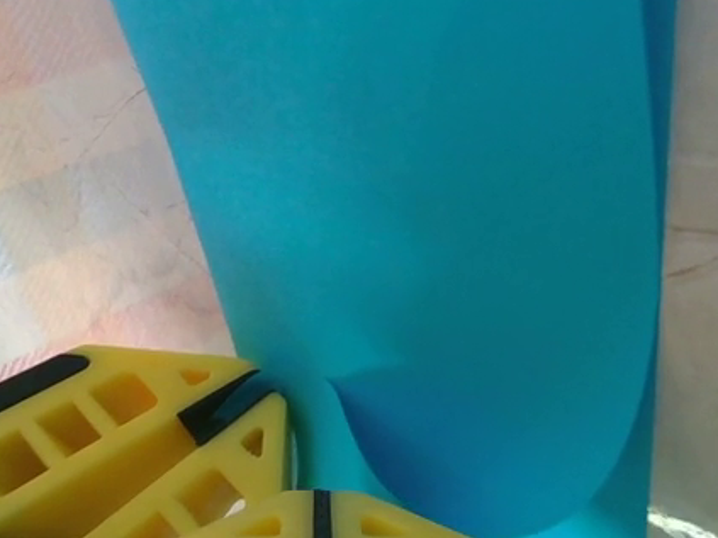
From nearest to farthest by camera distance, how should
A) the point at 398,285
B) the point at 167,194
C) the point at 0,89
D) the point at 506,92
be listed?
1. the point at 506,92
2. the point at 398,285
3. the point at 167,194
4. the point at 0,89

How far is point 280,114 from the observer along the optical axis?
0.10 m

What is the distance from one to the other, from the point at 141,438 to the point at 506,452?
0.219 feet

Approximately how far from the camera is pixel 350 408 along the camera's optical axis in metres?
0.12

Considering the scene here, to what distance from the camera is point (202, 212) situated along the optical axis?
135 millimetres

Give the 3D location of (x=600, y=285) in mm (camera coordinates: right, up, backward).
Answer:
(26, -2, -74)

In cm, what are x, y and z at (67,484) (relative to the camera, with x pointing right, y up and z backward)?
(-5.1, -3.8, -11.3)

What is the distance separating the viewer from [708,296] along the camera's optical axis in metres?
0.07

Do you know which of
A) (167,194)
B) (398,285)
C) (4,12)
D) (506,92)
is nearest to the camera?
(506,92)

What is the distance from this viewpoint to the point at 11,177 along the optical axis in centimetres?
24.7

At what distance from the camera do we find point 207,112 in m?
0.12

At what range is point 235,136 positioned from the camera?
114mm

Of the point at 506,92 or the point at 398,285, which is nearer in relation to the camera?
the point at 506,92

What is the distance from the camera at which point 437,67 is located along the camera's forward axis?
7.7 centimetres

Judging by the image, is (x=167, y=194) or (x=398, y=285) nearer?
(x=398, y=285)

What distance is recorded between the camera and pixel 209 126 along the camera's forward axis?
4.66 inches

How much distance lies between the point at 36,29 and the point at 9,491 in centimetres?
11.7

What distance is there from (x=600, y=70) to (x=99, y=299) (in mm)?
197

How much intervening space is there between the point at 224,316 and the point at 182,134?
4.4cm

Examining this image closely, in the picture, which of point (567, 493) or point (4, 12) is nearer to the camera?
point (567, 493)

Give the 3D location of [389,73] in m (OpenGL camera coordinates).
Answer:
(0.004, 0.024, -0.083)

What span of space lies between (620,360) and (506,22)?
0.04 metres

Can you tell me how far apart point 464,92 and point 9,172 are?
0.736 ft
